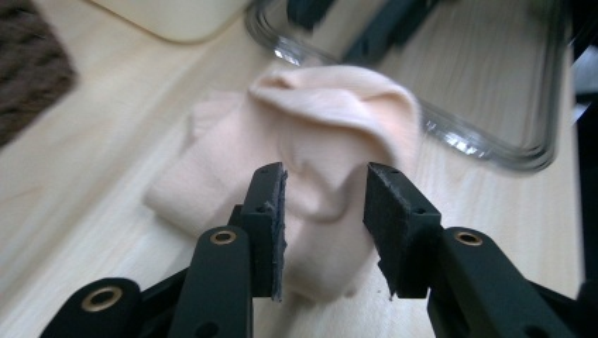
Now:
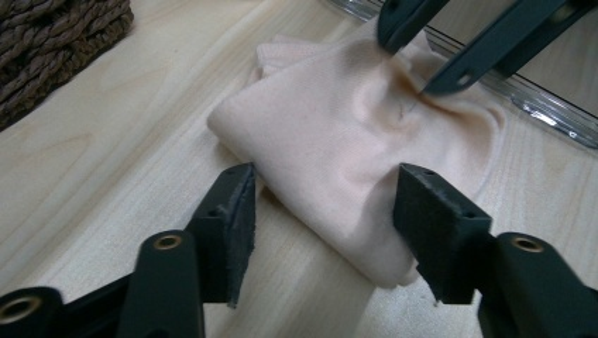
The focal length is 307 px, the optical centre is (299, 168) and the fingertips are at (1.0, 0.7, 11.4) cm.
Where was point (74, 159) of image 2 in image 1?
[27, 211]
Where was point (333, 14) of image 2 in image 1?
[262, 57]
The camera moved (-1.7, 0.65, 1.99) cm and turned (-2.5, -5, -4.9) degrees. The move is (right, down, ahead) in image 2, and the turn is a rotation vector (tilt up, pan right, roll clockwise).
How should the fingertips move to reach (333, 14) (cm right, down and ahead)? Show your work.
Match in image 1: (262, 57)
Lens distortion: small
With the camera's turn undone = (262, 57) rotated by (2.5, 5, 4.9) degrees = (299, 41)
Parallax in x = 299 - 333 = -34 px
Pixels from centre = 299 - 299 = 0 px
Depth = (focal length * move right - pixels from centre * move ahead) / parallax = (307 * (-1.7) - 0 * 1.99) / (-34) = (-521.9 - 0) / (-34) = -521.9 / (-34) = 15.3 cm
Right of the camera = (x - centre x) * depth / focal length = (333 - 299) * 15.3 / 307 = 1.7 cm
Down from the camera = (y - centre y) * depth / focal length = (14 - 168) * 15.3 / 307 = -7.7 cm
Offset = (right, down, depth) - fingertips = (1.7, -7.7, 15.3) - (1.0, 0.7, 11.4) = (0.7, -8.4, 3.9) cm
Between the fingers? no
